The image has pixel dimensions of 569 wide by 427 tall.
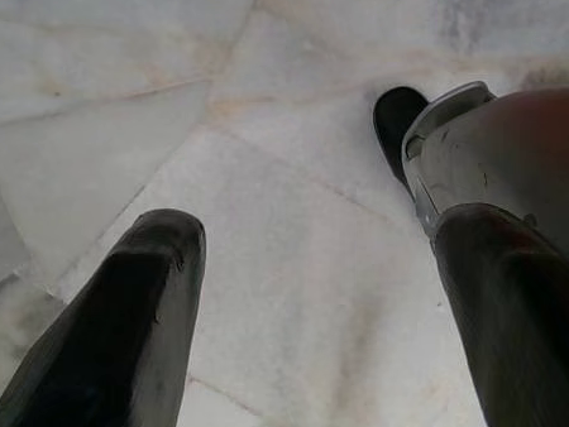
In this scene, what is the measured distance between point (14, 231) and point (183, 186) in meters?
0.24

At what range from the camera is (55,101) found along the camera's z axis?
25.43 inches

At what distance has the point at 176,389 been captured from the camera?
0.08 m

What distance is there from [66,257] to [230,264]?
0.22 metres

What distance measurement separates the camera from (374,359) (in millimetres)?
644

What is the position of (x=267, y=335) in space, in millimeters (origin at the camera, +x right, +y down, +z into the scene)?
(-21, 156, 662)

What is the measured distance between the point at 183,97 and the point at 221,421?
1.395 feet

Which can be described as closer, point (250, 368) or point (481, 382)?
point (481, 382)

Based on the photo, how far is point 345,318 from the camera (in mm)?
642

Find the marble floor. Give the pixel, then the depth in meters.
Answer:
[72,89], 0.640 meters

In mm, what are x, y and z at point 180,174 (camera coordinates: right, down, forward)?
(-128, -47, 641)

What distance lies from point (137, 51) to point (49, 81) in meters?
0.12

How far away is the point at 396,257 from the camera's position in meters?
0.62

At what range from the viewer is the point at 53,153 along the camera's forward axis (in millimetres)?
658

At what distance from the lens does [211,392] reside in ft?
2.26

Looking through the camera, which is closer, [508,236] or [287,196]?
[508,236]

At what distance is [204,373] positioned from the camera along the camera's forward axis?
2.248ft

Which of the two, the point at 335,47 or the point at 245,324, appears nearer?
the point at 335,47
